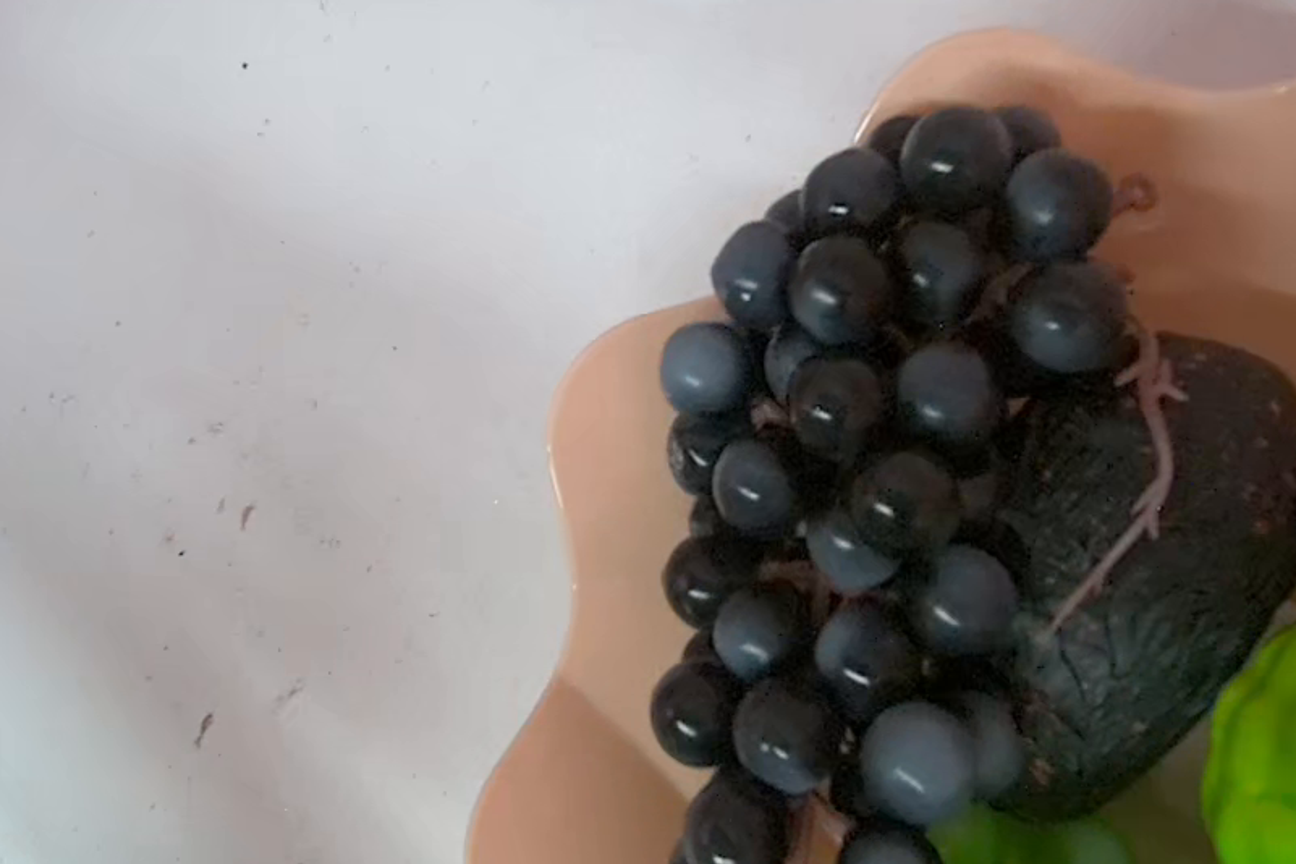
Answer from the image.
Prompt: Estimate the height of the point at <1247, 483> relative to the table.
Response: Its height is 6.3 centimeters.

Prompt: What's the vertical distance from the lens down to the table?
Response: It's 26.4 centimeters up.

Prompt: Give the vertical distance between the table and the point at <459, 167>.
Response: Its height is 0.0 centimeters.

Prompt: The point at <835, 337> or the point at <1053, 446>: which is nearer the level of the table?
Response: The point at <1053, 446> is lower.

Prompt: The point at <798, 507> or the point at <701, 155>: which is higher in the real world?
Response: It's the point at <798, 507>.

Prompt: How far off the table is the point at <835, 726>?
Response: Its height is 7.3 centimeters.

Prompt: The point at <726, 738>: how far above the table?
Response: It's 7.1 centimeters up.

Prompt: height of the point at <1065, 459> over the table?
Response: Its height is 6.3 centimeters.

